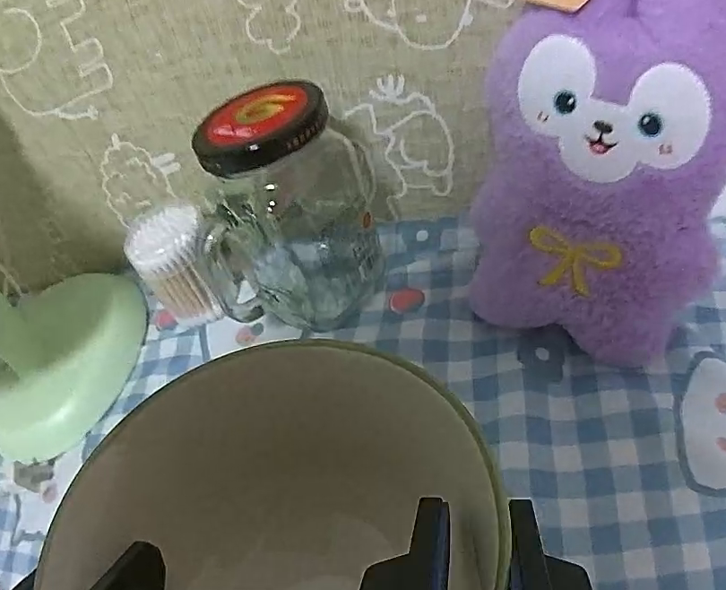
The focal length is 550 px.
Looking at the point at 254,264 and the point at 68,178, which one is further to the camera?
the point at 68,178

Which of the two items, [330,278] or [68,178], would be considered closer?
[330,278]

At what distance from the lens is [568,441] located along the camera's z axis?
25.6 cm

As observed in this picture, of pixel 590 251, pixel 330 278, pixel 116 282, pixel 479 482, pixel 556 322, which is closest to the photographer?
pixel 479 482

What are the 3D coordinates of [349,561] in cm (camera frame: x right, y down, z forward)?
(-0.7, 8.1, 15.6)

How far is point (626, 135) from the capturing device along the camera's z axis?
21.5 cm

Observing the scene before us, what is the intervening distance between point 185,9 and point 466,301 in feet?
0.828

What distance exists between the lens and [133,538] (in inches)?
5.79

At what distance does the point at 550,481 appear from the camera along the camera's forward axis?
0.245m

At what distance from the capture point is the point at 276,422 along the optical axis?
0.165 m

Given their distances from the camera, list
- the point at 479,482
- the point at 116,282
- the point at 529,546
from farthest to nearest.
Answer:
the point at 116,282, the point at 479,482, the point at 529,546

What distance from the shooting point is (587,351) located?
0.921 ft

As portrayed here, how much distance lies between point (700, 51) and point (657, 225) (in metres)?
0.086

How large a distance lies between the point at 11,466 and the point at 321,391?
328 millimetres

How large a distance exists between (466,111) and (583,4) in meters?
0.117

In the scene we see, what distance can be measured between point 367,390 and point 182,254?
22.9 centimetres

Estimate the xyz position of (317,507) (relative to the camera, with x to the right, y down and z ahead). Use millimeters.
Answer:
(-16, 66, 165)

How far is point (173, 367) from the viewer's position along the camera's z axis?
356 mm

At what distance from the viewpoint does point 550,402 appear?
0.272 meters

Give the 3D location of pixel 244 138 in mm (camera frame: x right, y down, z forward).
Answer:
(-59, -76, 257)

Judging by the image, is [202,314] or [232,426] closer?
[232,426]

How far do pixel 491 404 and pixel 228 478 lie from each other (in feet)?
0.526

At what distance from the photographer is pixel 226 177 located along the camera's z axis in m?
0.266
